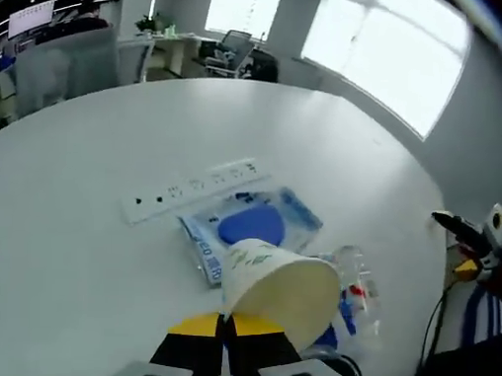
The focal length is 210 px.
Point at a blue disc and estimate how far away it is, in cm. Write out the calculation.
Position in the image: (259, 222)
Edges: (219, 223), (284, 225)
Apparent span = sqrt((284 - 219)^2 + (225 - 223)^2) = 65 px
True span: about 9.8 cm
Distance from the camera = focal length * true span / apparent span = 210 * 9.8 / 65 = 31.7 cm
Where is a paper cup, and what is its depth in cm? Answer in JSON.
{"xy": [277, 284], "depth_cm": 10.3}
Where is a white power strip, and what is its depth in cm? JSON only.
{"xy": [144, 204], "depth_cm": 30.5}
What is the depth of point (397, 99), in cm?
140.3
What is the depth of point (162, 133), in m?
0.43
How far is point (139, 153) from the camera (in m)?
0.38
